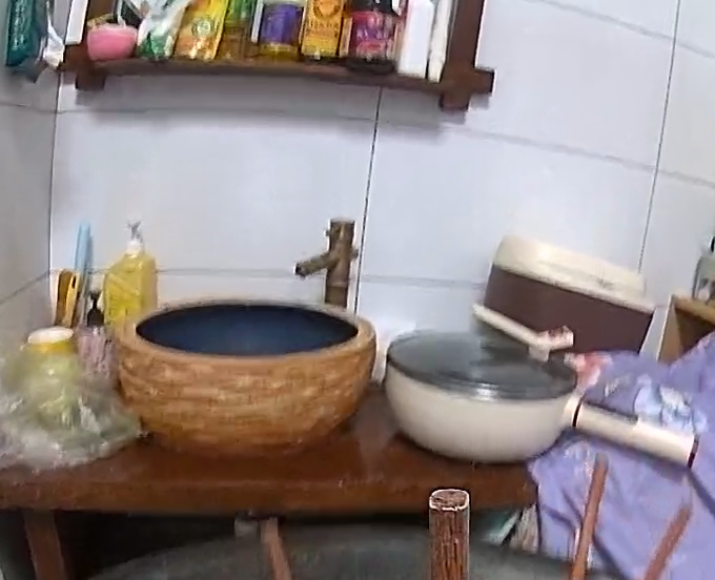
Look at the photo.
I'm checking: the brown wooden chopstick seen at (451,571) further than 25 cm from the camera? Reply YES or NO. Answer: NO
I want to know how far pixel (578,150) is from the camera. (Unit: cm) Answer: Around 123 cm
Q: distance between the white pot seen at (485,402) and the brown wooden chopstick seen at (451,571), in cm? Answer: Around 72 cm
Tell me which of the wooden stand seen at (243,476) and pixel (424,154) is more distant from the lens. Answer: Pixel (424,154)
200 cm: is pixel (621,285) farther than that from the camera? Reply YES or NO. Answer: NO
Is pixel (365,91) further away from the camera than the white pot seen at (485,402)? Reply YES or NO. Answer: YES
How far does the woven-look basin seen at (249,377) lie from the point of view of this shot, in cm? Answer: Around 78 cm
